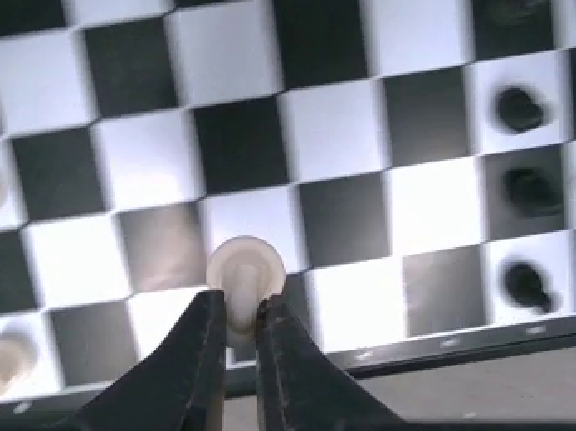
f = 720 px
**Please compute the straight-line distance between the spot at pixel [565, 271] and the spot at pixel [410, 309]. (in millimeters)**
Close to 57 mm.

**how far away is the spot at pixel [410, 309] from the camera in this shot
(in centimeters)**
It's roughly 26.2 cm from the lens.

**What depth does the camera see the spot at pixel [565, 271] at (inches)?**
I'd estimate 10.3 in.

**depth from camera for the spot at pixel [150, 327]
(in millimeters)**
258 mm from the camera.

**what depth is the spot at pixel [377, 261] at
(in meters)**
0.258 m, roughly.

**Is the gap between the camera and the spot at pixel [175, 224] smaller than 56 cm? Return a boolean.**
True

